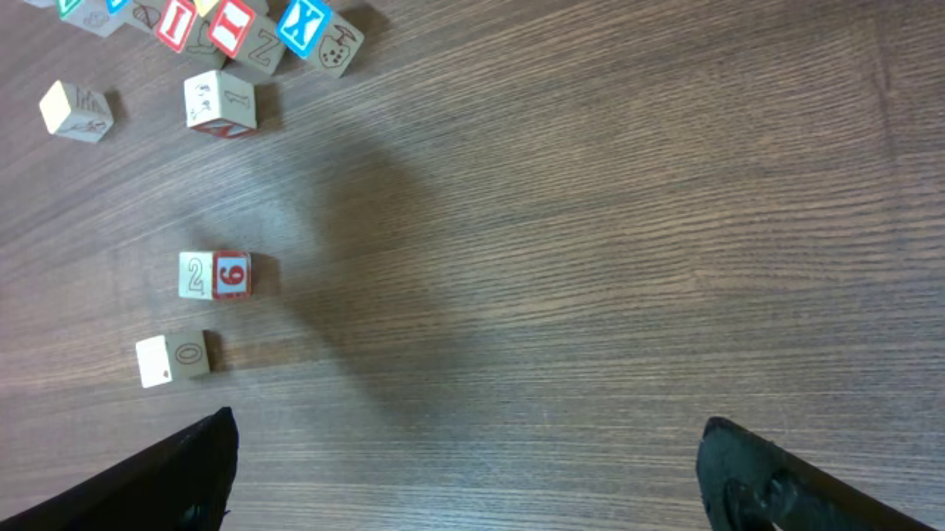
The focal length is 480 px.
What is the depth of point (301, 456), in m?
0.298
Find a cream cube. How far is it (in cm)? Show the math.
Position in the image: (217, 93)
Endpoints: (220, 73), (220, 136)
Size in pixels = 136 − 73 = 63 px
Actual size ≈ 4.0 cm
Distance from the camera = focal length × actual size ÷ size in pixels = 480 × 4.0 ÷ 63 = 30.5 cm
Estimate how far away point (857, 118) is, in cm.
18.9
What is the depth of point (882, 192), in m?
0.185
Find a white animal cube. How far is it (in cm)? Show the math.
Position in the image: (74, 108)
Endpoints: (70, 138), (82, 89)
Size in pixels = √((82 − 70)² + (138 − 89)²) = 50 px
Actual size ≈ 3.8 cm
Distance from the camera = focal length × actual size ÷ size in pixels = 480 × 3.8 ÷ 50 = 36.5 cm
